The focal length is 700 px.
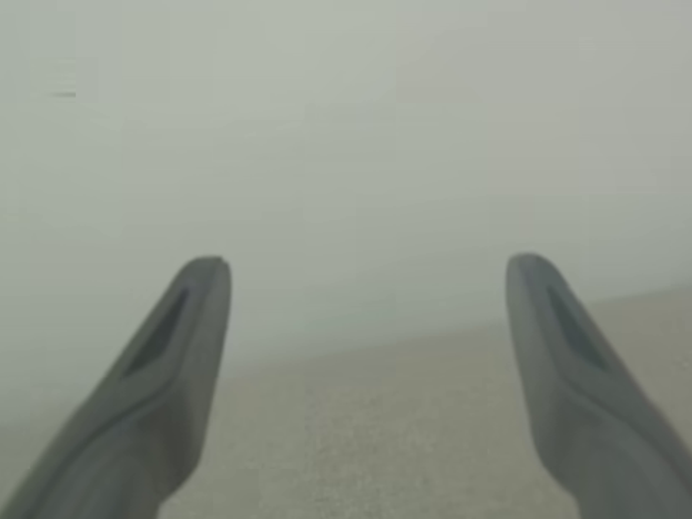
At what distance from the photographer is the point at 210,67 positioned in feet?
1.67

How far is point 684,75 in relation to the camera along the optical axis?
567mm

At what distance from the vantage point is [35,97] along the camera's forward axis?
19.76 inches

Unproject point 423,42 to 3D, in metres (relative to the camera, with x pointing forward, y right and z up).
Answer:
(0.524, 0.059, 0.166)

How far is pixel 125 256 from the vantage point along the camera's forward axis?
0.56 meters

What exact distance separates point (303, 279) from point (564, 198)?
23.5cm

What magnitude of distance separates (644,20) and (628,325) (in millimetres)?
266

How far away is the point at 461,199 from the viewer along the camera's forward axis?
0.58 meters

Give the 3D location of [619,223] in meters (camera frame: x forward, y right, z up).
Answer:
(0.615, 0.246, 0.032)

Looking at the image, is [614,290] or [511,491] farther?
[614,290]

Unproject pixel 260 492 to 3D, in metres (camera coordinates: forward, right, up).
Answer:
(0.339, -0.040, -0.110)

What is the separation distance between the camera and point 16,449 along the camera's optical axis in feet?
1.33

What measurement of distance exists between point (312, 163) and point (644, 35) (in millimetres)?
290

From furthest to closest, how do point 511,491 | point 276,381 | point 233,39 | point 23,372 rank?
point 23,372
point 233,39
point 276,381
point 511,491

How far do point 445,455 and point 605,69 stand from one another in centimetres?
36.6

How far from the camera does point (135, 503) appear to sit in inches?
2.97

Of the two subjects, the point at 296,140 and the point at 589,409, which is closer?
the point at 589,409

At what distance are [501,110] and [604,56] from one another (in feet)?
0.32

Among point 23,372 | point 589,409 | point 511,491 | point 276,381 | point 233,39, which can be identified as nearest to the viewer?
point 589,409

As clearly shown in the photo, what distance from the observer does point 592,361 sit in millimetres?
82

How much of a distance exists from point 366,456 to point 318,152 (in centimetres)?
26.9

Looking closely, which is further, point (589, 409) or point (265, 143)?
point (265, 143)

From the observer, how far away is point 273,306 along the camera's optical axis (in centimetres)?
59.4
